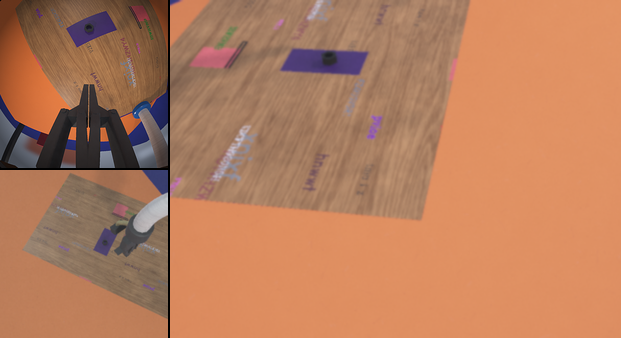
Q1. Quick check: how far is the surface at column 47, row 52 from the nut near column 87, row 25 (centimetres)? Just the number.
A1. 12

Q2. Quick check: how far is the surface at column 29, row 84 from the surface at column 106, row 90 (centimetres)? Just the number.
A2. 27

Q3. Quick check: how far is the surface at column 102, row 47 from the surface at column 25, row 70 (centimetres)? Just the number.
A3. 25

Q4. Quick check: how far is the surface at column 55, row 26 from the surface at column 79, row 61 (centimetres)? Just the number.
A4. 11

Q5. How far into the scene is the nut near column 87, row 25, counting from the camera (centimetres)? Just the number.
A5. 13

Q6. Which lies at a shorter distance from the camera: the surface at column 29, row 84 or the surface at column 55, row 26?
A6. surface at column 55, row 26

